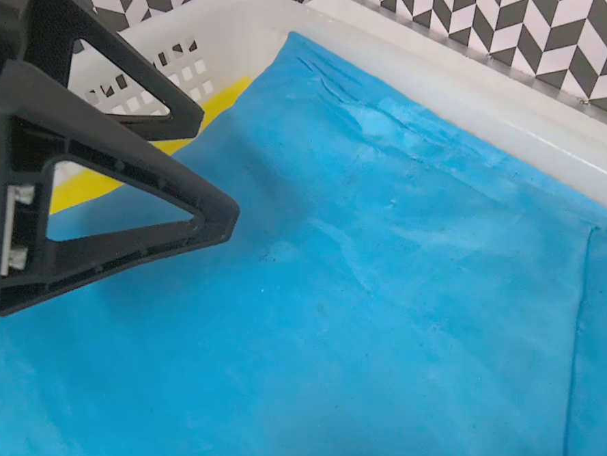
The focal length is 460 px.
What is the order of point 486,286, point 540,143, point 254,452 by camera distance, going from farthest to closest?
point 540,143, point 486,286, point 254,452

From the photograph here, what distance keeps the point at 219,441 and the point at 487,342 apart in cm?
12.4

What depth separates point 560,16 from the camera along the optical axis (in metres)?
0.39

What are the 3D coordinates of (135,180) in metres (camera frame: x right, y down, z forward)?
(-0.052, -0.013, 0.135)

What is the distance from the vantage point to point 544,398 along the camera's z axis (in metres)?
0.20

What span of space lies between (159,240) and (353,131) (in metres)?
0.20

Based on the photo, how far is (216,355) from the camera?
20.7 centimetres

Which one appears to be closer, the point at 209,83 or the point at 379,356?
the point at 379,356

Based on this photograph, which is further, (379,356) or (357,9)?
(357,9)

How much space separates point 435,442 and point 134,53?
188 millimetres

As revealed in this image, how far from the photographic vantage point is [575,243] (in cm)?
27.0

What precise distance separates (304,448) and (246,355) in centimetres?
4.5

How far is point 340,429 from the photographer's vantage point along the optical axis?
192 millimetres

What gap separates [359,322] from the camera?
0.22 m

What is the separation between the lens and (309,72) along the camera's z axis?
37.9 cm

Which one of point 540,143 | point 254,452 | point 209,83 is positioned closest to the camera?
point 254,452

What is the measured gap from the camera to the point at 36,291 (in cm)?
13.6

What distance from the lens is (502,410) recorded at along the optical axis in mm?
197

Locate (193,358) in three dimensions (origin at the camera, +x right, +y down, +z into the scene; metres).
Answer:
(-0.051, 0.056, 0.205)

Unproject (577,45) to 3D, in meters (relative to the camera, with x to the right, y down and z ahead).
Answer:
(0.210, -0.132, 0.391)

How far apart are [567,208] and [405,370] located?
164 mm

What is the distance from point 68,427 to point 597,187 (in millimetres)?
342

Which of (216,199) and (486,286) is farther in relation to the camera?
(486,286)
